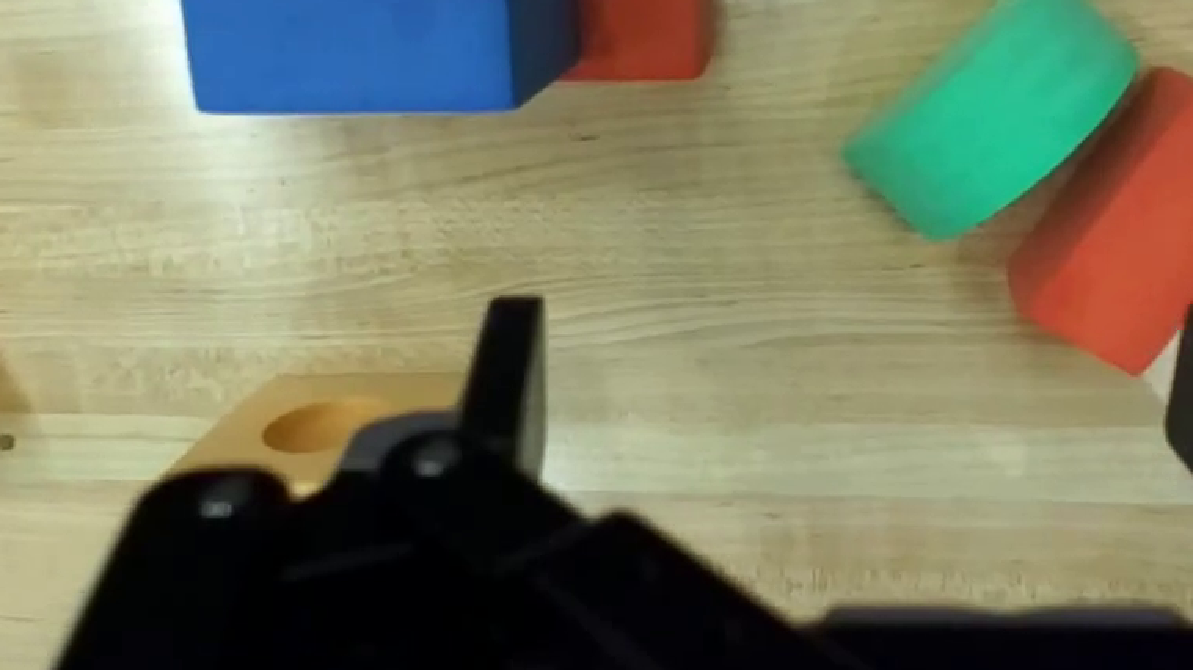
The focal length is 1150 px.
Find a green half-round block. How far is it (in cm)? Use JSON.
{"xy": [995, 99], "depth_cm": 29.9}
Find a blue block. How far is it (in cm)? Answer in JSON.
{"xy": [352, 29], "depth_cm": 24.5}
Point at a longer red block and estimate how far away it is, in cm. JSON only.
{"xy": [645, 11], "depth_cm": 31.1}
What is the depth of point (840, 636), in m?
0.09
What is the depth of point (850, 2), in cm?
33.9
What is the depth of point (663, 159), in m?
0.36
